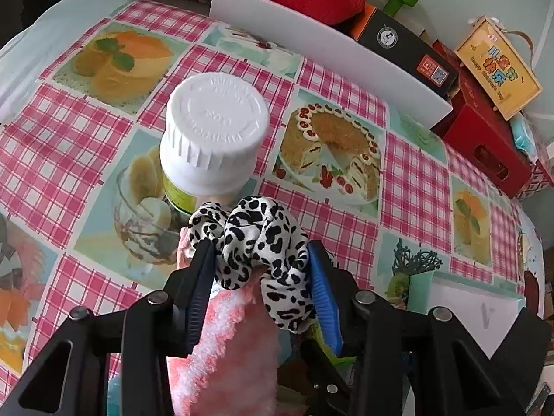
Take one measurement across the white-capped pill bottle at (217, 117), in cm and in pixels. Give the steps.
Real span ≈ 6.8 cm
Opposite edges: (190, 195), (232, 75)
Apparent span = √((232 - 190)² + (195 - 75)²) = 127 px
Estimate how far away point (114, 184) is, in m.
0.188
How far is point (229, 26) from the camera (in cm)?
30.0
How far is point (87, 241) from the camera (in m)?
0.164
